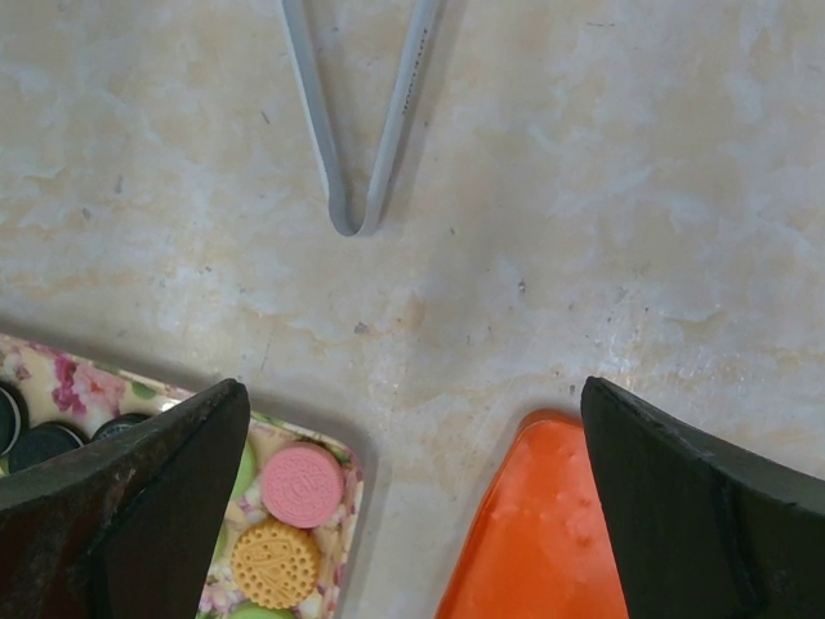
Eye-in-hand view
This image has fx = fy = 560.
the orange cookie at (275, 553) left or right of hand:
left
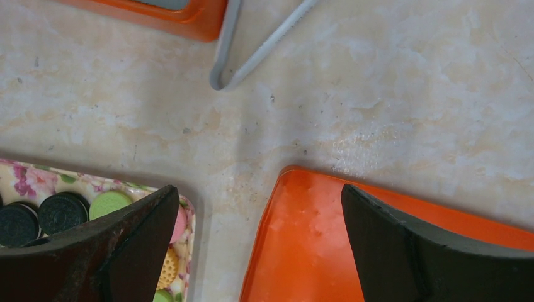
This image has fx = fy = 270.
the floral tray at (30, 182) left or right of hand:
left
